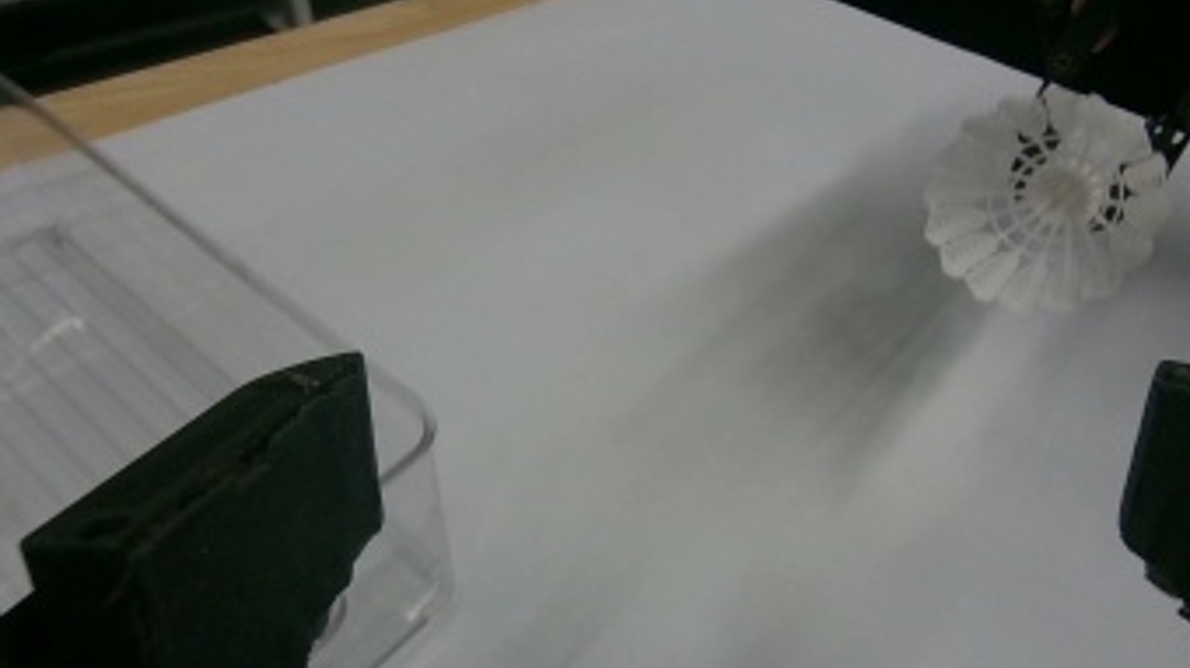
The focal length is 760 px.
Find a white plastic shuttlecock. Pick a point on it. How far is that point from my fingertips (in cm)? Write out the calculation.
Where the fingertips would meet: pixel (744, 407), depth ≈ 11.4 cm
White plastic shuttlecock: pixel (1048, 197), depth ≈ 23.5 cm
Forward = object depth - fingertip depth = 23.5 - 11.4 = 12.1 cm
Right of the fingertips ≈ 10.5 cm
Down from the fingertips ≈ -5.7 cm
Distance = √(forward² + right² + down²) = √(12.1² + 10.5² + (-5.7)²) = 17.0 cm
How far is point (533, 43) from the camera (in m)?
0.498
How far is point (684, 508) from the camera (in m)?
0.259
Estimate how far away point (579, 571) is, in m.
0.238
